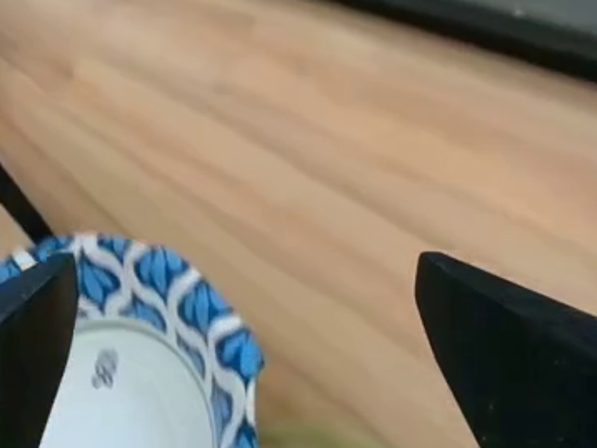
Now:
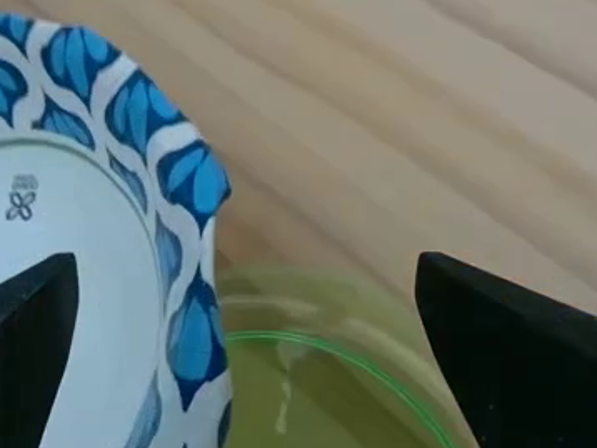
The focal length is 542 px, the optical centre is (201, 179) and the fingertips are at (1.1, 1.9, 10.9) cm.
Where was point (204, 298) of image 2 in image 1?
[248, 434]
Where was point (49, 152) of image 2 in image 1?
[129, 334]
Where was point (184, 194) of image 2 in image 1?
[234, 362]
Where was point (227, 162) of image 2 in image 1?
[263, 342]
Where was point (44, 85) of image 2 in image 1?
[133, 286]
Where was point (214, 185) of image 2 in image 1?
[254, 356]
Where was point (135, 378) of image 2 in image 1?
out of view
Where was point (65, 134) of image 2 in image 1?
[144, 320]
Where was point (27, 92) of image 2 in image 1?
[119, 290]
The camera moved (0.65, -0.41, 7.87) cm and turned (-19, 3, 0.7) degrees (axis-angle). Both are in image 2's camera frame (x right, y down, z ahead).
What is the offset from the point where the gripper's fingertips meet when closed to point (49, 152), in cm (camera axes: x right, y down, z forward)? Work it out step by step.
Match in image 1: (129, 334)
Lens distortion: small
Without the rotation = (129, 334) rotated by (19, -3, -0.7) degrees = (104, 152)
Disparity in x = 104 − 49 = 55 px
Pixels from centre = 104 − 201 = -97 px
Depth = (focal length × move right − pixels from centre × move ahead) / disparity = (542 × 0.65 − (-97) × 7.87) / 55 = (352.3 − (-763.39)) / 55 = 1115.69 / 55 = 20.3 cm
Right of the camera = (x − centre x) × depth / focal length = (49 − 201) × 20.3 / 542 = -5.7 cm
Down from the camera = (y − centre y) × depth / focal length = (152 − 179) × 20.3 / 542 = -1.0 cm
From the fingertips = (right, down, depth) − fingertips = (-5.7, -1.0, 20.3) − (1.1, 1.9, 10.9) = (-6.8, -2.9, 9.4) cm
Would the fingertips close on that exact spot? no
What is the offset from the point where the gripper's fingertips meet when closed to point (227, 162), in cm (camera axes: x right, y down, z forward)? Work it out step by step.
Match in image 1: (263, 342)
Lens distortion: small
Without the rotation = (263, 342) rotated by (19, -3, -0.7) degrees = (233, 157)
Disparity in x = 233 − 227 = 6 px, too small to triangulate
Depth ≈ 20.1 cm
Right of the camera = (x − centre x) × depth / focal length = (227 − 201) × 20.1 / 542 = 1.0 cm
Down from the camera = (y − centre y) × depth / focal length = (162 − 179) × 20.1 / 542 = -0.6 cm
From the fingertips = (right, down, depth) − fingertips = (1.0, -0.6, 20.1) − (1.1, 1.9, 10.9) = (-0.1, -2.5, 9.2) cm
Would the fingertips close on that exact spot? no
